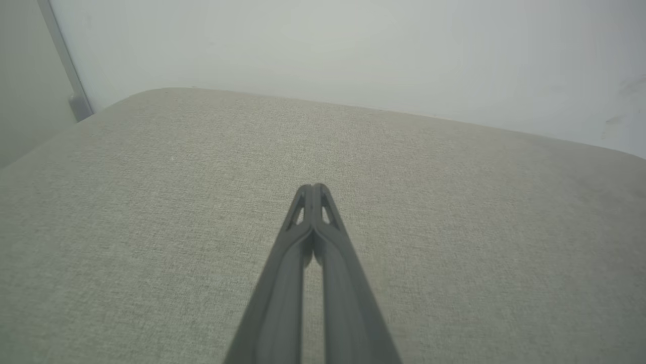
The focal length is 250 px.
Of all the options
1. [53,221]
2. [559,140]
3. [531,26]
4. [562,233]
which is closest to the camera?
[53,221]

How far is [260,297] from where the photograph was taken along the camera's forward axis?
5.9cm

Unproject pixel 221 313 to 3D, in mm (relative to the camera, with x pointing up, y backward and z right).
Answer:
(-94, -163, -67)

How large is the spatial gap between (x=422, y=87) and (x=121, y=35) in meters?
0.756

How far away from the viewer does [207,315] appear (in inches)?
6.35

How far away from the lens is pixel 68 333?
14.3 centimetres

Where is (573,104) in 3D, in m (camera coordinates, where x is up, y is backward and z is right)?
(0.176, -0.606, 0.649)

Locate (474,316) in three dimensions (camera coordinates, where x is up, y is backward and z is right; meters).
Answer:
(-0.107, -0.179, 0.114)

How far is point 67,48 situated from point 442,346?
98.5 cm

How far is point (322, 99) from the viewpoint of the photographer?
646 millimetres

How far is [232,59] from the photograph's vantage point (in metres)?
0.605

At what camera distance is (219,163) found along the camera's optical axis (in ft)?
0.898

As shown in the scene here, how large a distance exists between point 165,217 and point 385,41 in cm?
55.9

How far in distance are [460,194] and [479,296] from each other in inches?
4.50

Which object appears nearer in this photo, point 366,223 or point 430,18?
point 366,223

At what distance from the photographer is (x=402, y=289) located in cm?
18.9

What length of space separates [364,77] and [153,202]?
531 millimetres

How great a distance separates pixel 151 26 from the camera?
0.571 metres

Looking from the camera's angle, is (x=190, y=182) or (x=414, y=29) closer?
(x=190, y=182)

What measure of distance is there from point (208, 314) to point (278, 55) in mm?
571

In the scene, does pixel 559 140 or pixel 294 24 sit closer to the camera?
pixel 559 140

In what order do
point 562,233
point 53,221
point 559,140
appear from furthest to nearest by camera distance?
1. point 559,140
2. point 562,233
3. point 53,221

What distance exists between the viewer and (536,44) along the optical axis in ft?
1.763
